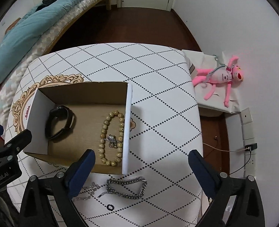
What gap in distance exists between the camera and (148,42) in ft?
3.15

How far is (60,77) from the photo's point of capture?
237 mm

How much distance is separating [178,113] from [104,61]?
0.22m

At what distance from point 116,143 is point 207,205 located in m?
0.30

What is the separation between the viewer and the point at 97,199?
155mm

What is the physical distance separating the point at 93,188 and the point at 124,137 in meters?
0.13

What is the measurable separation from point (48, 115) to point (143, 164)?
21.5 cm

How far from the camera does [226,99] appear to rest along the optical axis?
0.52 m

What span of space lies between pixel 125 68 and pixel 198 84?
478mm

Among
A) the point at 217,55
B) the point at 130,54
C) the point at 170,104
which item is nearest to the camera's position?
the point at 170,104

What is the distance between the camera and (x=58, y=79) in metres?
0.23

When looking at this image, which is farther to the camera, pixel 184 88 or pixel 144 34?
pixel 144 34

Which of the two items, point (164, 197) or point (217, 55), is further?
point (217, 55)

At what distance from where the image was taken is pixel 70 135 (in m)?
0.19

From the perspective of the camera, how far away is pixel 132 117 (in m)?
0.21

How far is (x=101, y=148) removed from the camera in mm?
184

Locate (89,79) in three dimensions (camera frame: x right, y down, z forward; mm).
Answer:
(-115, -80, 238)

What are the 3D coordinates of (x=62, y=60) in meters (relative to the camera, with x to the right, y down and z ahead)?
(-0.233, -0.164, 0.259)

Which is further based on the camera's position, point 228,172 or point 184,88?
point 228,172

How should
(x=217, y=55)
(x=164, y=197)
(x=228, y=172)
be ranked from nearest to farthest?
(x=164, y=197) → (x=228, y=172) → (x=217, y=55)

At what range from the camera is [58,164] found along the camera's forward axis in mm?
112

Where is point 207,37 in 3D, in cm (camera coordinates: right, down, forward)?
(60.5, -68.7, 72.1)

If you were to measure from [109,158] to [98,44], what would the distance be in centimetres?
31.3
